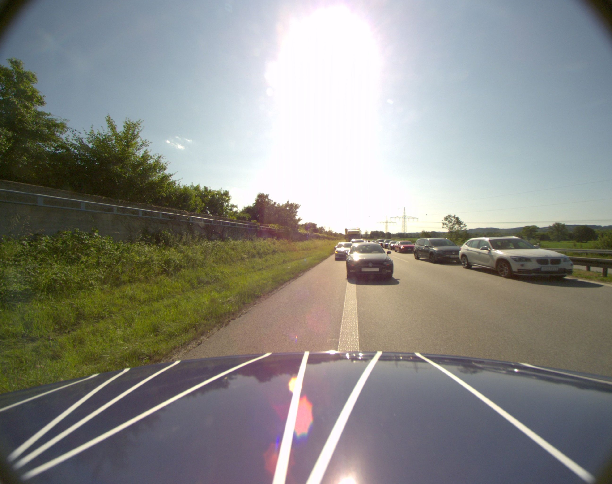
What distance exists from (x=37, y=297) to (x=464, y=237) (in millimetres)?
71712

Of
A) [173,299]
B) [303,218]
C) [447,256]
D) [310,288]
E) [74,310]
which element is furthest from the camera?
[303,218]

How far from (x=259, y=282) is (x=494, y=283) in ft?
28.8

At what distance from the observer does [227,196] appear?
15.5 meters

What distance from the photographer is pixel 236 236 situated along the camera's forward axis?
1473 centimetres

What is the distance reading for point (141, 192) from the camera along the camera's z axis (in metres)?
8.76

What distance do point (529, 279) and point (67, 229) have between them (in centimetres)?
1517

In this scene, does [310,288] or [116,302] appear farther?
[310,288]

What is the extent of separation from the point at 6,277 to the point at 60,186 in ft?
13.7

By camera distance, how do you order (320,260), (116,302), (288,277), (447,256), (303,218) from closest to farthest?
(116,302) < (288,277) < (447,256) < (320,260) < (303,218)

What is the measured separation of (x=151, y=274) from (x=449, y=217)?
68.8 m

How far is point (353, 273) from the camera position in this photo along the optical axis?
321 inches

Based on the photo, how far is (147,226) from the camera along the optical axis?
826 cm

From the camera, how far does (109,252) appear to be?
6.29 m

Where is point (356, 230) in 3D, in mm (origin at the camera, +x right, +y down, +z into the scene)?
(9010, -2547, 39037)

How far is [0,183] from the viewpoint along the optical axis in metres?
5.91

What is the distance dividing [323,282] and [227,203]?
1057 centimetres

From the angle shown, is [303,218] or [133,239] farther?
[303,218]

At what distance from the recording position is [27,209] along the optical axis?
5173 millimetres

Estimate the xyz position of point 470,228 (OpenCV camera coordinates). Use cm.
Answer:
(4358, -435, 5741)

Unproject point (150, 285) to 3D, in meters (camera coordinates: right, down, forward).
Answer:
(-4.76, 1.25, 6.54)

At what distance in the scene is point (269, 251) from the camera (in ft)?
52.9

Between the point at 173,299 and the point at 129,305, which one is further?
the point at 173,299
